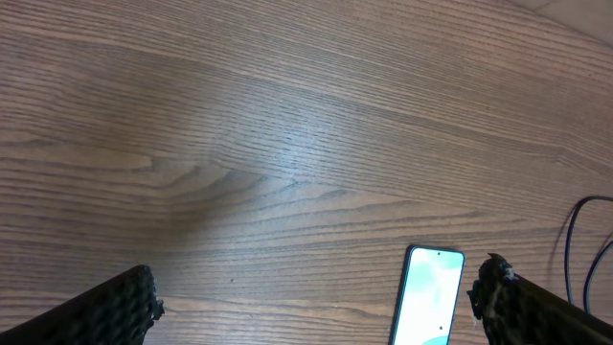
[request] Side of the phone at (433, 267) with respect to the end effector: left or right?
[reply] right
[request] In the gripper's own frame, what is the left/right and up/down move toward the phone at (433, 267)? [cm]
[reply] right by 14.4 centimeters / down by 18.0 centimeters
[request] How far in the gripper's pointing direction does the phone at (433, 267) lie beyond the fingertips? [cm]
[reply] approximately 20.0 centimeters
